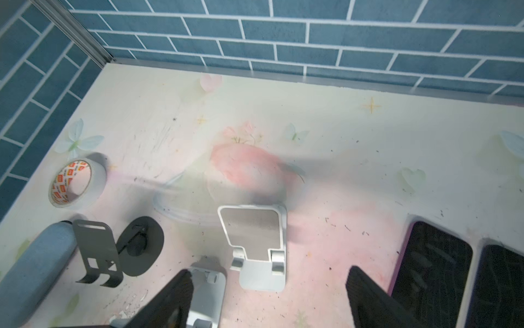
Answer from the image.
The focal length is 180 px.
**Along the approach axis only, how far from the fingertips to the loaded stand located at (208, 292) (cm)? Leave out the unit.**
10.0

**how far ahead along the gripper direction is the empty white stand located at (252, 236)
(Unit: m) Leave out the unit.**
0.092

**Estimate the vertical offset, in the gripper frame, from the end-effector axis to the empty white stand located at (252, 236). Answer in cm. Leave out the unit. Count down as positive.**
+6.5

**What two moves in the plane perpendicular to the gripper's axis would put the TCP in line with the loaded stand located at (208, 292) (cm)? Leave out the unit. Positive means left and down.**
(+8.0, +17.3)

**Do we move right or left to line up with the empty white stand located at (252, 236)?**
left

